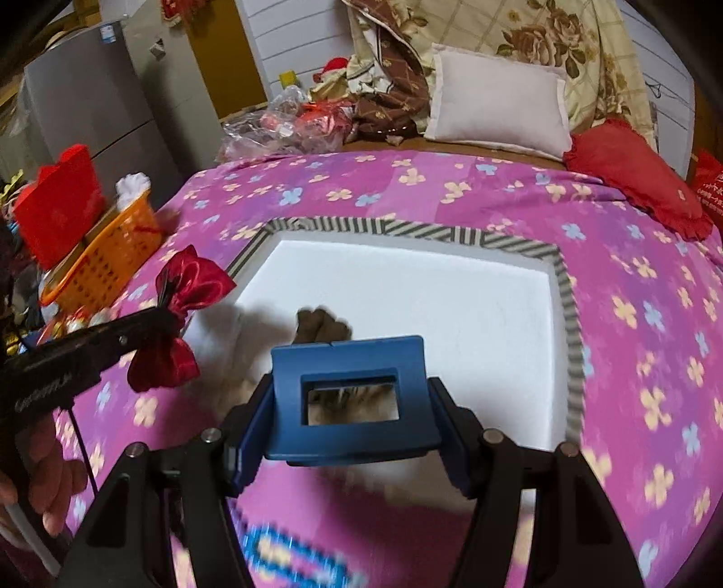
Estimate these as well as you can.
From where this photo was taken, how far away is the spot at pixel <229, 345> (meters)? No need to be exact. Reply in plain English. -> 0.25 m, roughly.
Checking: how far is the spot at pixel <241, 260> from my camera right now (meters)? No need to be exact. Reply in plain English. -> Around 0.29 m.
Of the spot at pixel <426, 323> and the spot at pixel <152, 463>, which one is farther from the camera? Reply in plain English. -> The spot at pixel <426, 323> is farther.
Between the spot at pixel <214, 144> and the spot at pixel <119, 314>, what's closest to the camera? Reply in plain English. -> The spot at pixel <119, 314>.
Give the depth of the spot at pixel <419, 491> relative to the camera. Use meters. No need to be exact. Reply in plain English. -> Depth: 0.14 m.
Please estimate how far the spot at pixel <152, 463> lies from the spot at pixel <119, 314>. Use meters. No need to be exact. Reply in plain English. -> 0.41 m or so.
